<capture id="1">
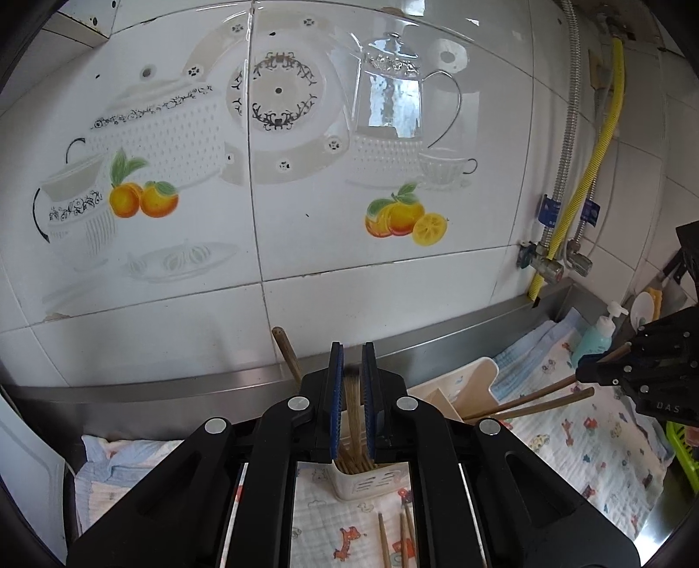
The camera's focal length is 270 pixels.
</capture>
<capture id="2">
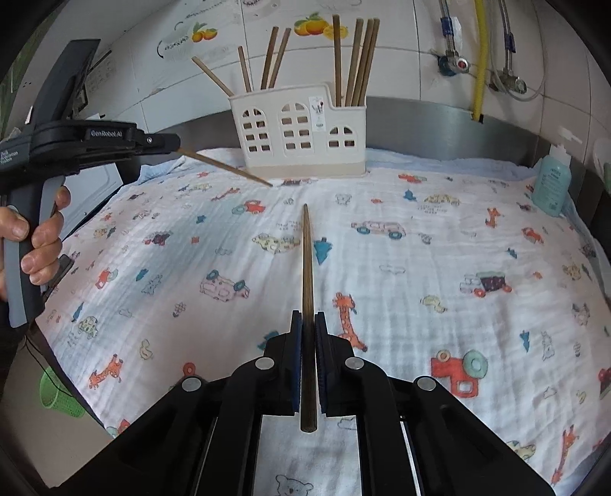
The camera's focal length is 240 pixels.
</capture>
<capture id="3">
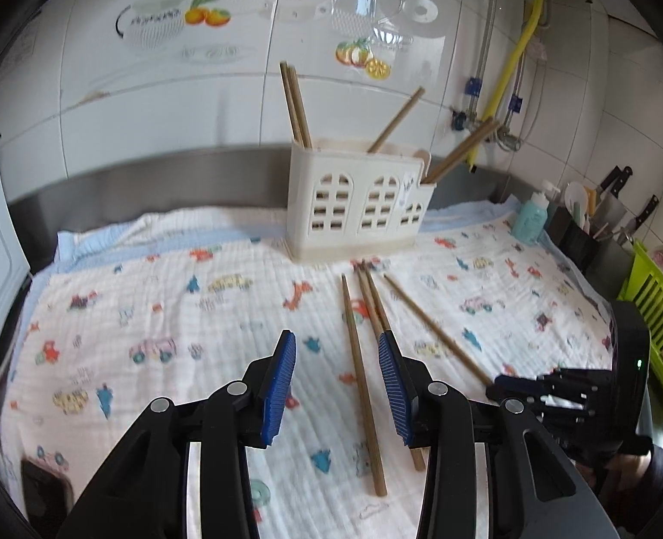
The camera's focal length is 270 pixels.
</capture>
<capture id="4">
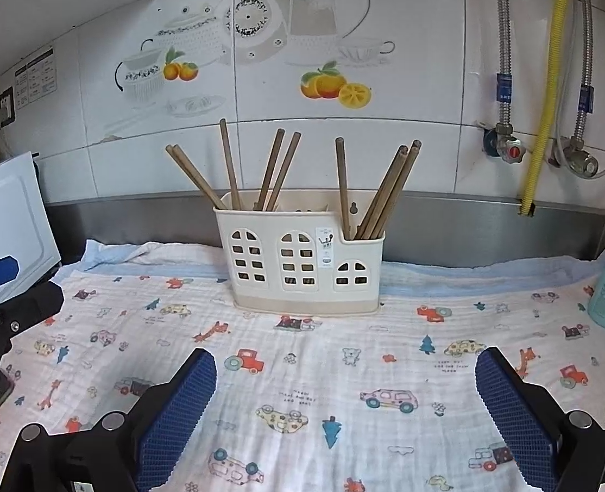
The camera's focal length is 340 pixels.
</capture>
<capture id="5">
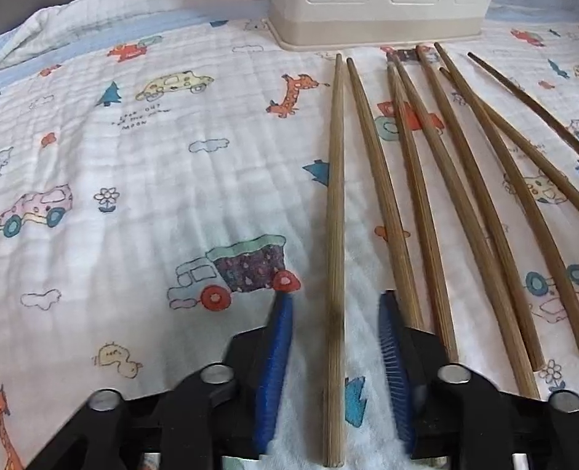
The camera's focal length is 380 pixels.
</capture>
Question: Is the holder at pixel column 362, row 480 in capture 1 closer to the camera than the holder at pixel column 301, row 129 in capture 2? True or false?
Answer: true

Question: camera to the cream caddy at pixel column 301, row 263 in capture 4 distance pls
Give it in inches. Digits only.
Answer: 15.0

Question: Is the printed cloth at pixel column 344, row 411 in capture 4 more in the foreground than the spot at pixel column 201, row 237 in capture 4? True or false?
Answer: true

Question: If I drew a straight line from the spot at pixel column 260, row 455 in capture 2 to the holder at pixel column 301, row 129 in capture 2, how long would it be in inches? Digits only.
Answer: 13.6

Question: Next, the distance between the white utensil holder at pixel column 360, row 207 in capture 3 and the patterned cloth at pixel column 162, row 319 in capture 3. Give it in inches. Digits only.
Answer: 9.8

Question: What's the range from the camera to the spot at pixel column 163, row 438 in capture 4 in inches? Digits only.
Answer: 2.9

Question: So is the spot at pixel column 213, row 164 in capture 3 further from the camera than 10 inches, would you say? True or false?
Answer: true

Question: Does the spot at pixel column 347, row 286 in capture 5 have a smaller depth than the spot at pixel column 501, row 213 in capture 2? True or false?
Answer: true

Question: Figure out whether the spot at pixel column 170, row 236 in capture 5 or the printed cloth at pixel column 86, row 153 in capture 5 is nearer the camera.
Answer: spot at pixel column 170, row 236 in capture 5

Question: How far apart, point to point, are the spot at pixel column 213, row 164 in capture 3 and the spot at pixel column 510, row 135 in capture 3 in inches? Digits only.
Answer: 23.2

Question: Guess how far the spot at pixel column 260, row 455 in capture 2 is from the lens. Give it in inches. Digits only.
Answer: 3.7

